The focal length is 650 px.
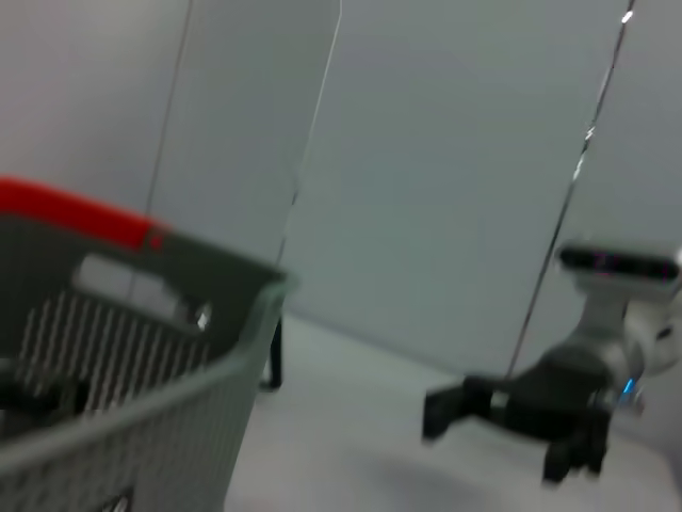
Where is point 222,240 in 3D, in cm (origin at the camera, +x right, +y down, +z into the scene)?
(-14.2, -2.5, 82.7)

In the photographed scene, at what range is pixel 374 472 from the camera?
58.9 centimetres

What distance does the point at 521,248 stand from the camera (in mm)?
925

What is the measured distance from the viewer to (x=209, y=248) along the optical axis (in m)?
0.429

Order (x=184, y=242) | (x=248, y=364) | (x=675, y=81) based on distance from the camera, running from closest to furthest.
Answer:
1. (x=248, y=364)
2. (x=184, y=242)
3. (x=675, y=81)

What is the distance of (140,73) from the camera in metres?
0.594

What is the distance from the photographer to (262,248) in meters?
0.955

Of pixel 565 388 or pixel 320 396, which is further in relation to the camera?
pixel 320 396

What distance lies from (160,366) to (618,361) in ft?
1.098

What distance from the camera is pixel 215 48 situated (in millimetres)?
692

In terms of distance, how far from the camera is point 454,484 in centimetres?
60.8

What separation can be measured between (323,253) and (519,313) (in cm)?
30.6

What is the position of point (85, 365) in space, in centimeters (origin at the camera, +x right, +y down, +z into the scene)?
(-17.7, 7.5, 46.6)

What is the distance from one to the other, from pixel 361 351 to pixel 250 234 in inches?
9.16

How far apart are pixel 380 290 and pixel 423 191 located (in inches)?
6.43

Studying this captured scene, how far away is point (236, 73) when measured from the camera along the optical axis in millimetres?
742

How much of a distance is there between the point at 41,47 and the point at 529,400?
0.433 m

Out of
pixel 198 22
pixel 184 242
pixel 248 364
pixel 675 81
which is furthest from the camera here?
pixel 675 81

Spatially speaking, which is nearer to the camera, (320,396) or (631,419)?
(320,396)

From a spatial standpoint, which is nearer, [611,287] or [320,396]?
[611,287]

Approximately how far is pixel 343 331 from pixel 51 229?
603 mm

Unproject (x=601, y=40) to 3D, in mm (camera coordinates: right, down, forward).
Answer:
(358, -295, 877)

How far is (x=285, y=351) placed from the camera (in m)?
0.849
